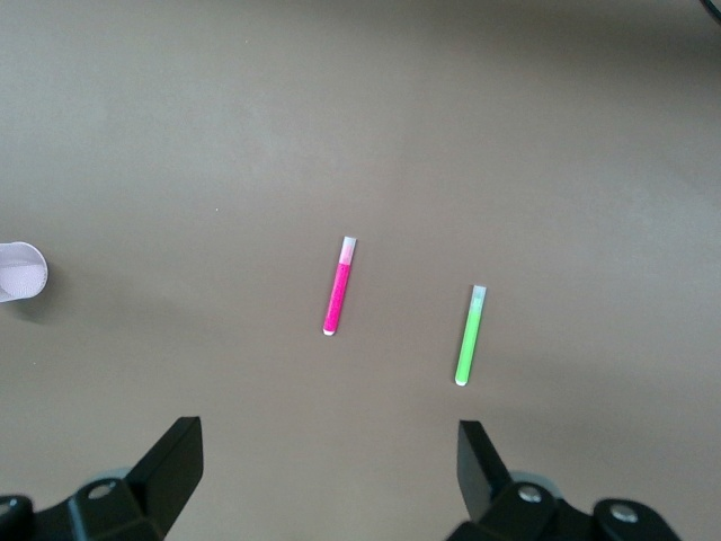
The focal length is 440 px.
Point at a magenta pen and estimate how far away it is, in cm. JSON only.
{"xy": [339, 286], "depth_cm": 57.9}
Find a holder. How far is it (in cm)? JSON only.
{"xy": [21, 273], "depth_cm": 59.7}
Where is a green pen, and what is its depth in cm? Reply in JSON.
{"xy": [470, 335], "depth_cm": 56.2}
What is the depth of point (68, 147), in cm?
60.6
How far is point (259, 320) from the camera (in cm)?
59.7
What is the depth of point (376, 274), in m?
0.575
